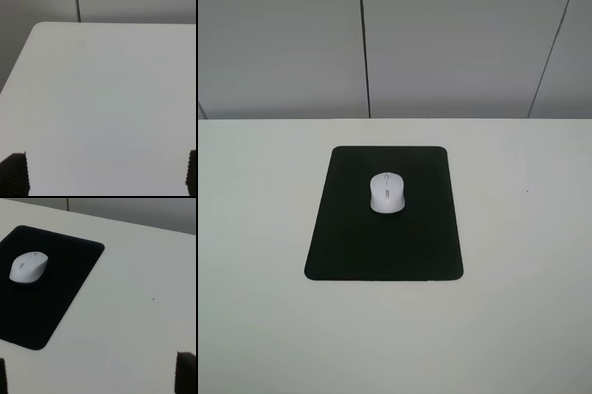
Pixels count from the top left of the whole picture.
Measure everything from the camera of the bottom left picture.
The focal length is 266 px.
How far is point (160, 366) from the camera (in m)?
0.41
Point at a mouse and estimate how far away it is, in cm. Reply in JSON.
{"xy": [28, 267], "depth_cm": 53.0}
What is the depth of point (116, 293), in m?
0.52
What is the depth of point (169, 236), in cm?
63.0
